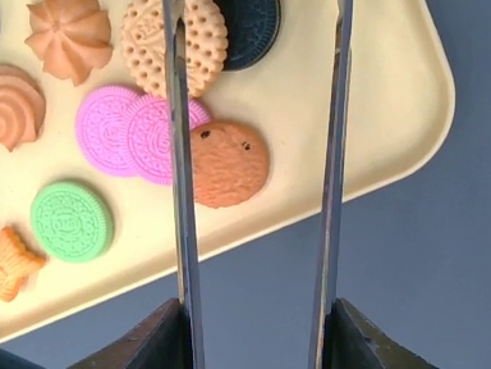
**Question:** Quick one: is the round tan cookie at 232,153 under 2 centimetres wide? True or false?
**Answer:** False.

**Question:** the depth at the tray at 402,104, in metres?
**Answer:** Close to 0.223 metres.

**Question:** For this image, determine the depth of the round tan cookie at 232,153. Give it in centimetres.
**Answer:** It's roughly 22.9 centimetres from the lens.

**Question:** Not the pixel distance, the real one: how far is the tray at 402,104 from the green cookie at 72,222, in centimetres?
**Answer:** That's roughly 17.2 centimetres.

